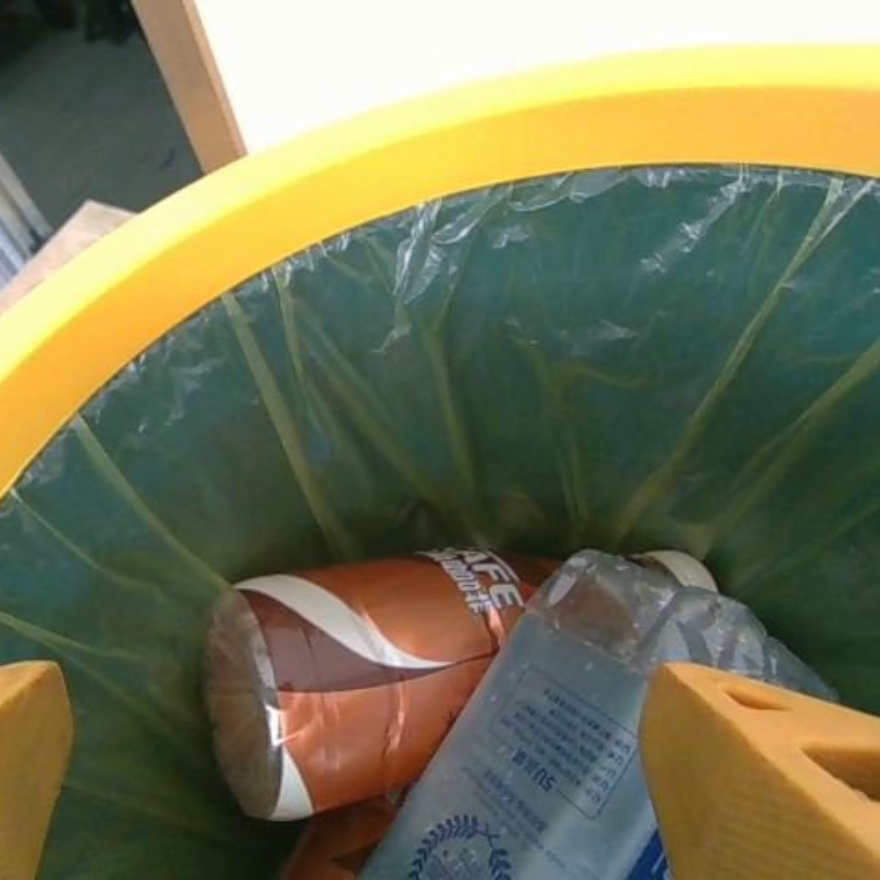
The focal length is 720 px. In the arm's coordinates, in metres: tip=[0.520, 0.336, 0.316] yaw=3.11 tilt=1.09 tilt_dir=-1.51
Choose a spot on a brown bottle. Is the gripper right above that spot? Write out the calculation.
Brown bottle: pixel (354, 670)
Where the gripper would land: (414, 793)
Offset right in the picture ~ -0.012 m
Offset up in the picture ~ 0.024 m
Picture right, in the arm's axes = (cos(yaw), sin(yaw)) = (cos(3.11), sin(3.11)) = (-1.000, 0.032)
Picture up, in the arm's axes = (-sin(yaw), cos(yaw)) = (-0.032, -1.000)
Move = offset right * picture right + offset up * picture up = -0.012 * (-1.000, 0.032) + 0.024 * (-0.032, -1.000) = (0.011, -0.024) m
New position = tip + move = (0.520, 0.336) + (0.011, -0.024) = (0.531, 0.312) m
Distance to move = sqrt(0.011**2 + (-0.024)**2) = 0.026 m
Lined up (within 0.02 m)? 0.026 >= 0.02, so no
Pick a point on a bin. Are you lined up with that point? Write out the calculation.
Bin: pixel (44, 351)
Where the gripper would land: (414, 793)
Offset right in the picture ~ -0.057 m
Offset up in the picture ~ 0.061 m
Picture right, in the arm's axes = (cos(yaw), sin(yaw)) = (cos(3.11), sin(3.11)) = (-1.000, 0.032)
Picture up, in the arm's axes = (-sin(yaw), cos(yaw)) = (-0.032, -1.000)
Move = offset right * picture right + offset up * picture up = -0.057 * (-1.000, 0.032) + 0.061 * (-0.032, -1.000) = (0.055, -0.063) m
New position = tip + move = (0.520, 0.336) + (0.055, -0.063) = (0.575, 0.273) m
Distance to move = sqrt(0.055**2 + (-0.063)**2) = 0.084 m
Lined up (within 0.02 m)? 0.084 >= 0.02, so no
